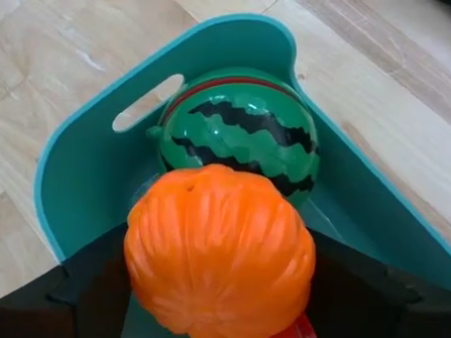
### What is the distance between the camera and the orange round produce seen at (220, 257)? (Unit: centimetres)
7.2 centimetres

